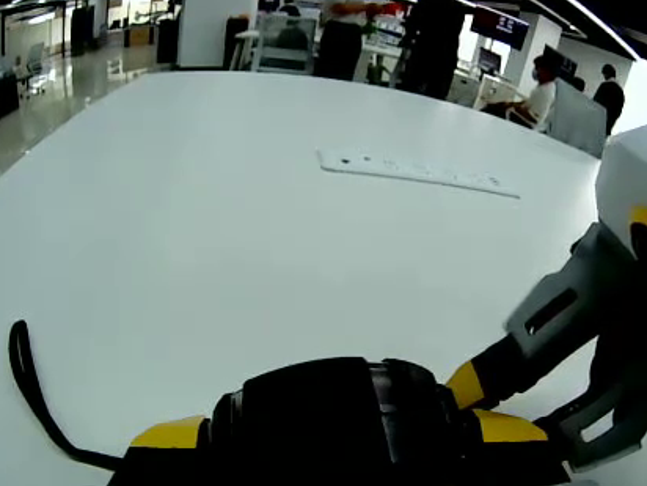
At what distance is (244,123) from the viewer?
1.418 feet

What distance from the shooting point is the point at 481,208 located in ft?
1.11

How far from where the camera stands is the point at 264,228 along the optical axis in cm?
25.6

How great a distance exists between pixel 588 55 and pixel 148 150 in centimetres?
700.2

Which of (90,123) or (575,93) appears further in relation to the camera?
(575,93)

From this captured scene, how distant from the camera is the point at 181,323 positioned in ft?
0.59

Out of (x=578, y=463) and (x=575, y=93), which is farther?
(x=575, y=93)

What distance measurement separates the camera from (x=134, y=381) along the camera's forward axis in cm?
14.4

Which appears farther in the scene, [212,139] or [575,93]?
[575,93]

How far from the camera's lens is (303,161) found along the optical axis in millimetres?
360

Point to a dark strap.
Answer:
(24, 384)

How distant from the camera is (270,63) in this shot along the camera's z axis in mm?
2599

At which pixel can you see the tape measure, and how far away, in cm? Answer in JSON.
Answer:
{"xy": [339, 463], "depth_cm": 6.2}

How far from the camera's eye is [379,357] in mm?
178

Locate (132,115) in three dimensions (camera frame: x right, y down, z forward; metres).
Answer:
(-0.303, -0.200, 0.437)

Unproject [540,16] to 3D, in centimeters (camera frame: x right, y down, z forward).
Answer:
(374.2, -414.4, 397.8)

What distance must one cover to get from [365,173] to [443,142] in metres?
0.22

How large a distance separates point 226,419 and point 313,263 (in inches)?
6.16

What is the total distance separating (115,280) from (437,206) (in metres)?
0.29
